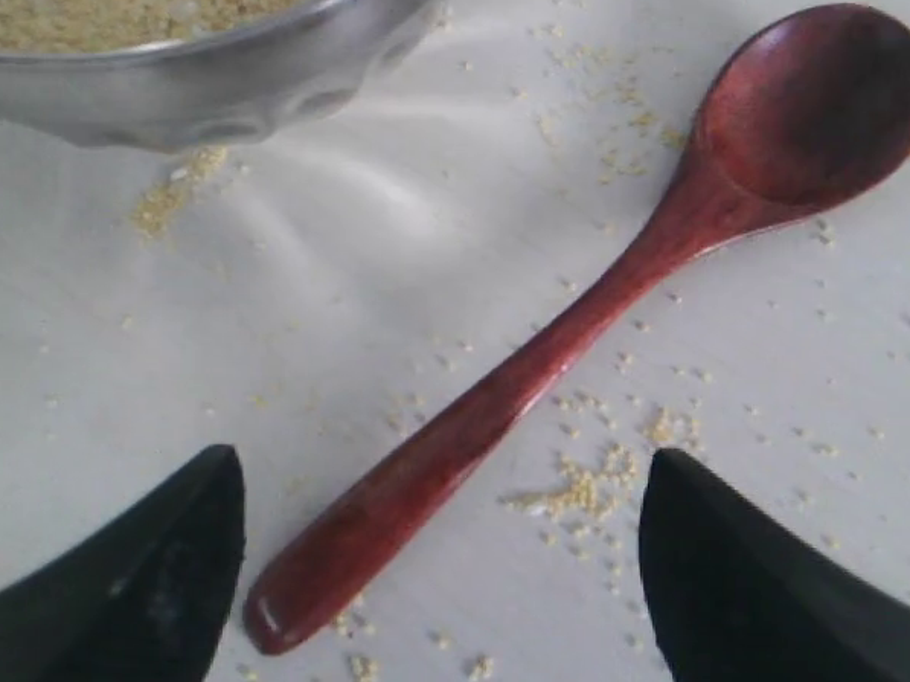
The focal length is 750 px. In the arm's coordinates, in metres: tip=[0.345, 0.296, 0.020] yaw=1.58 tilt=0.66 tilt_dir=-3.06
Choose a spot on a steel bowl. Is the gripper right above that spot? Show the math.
Steel bowl: at (293, 64)
Where the gripper would land: (454, 504)
Gap right in the image ≈ -0.024 m
Gap up in the image ≈ 0.063 m
Image right, in the arm's axes = (cos(yaw), sin(yaw)) = (cos(1.58), sin(1.58)) = (-0.009, 1.000)
Image up, in the arm's axes = (-sin(yaw), cos(yaw)) = (-1.000, -0.009)
Move = gap right * image right + gap up * image up = -0.024 * (-0.009, 1.000) + 0.063 * (-1.000, -0.009) = (-0.063, -0.025) m
Goal = tip + move = (0.345, 0.296) + (-0.063, -0.025) = (0.282, 0.271) m
Length of the move = sqrt((-0.063)^2 + (-0.025)^2) = 0.068 m
Lined up (within 0.02 m)? 0.068 >= 0.02, so no
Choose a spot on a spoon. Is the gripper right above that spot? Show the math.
Spoon: at (822, 102)
Where the gripper would land: (454, 504)
Gap right in the image ≈ 0.082 m
Gap up in the image ≈ 0.089 m
Image right, in the arm's axes = (cos(yaw), sin(yaw)) = (cos(1.58), sin(1.58)) = (-0.009, 1.000)
Image up, in the arm's axes = (-sin(yaw), cos(yaw)) = (-1.000, -0.009)
Move = gap right * image right + gap up * image up = 0.082 * (-0.009, 1.000) + 0.089 * (-1.000, -0.009) = (-0.090, 0.081) m
Goal = tip + move = (0.345, 0.296) + (-0.090, 0.081) = (0.255, 0.377) m
Length of the move = sqrt((-0.090)^2 + 0.081^2) = 0.121 m
Lined up (within 0.02 m)? 0.121 >= 0.02, so no
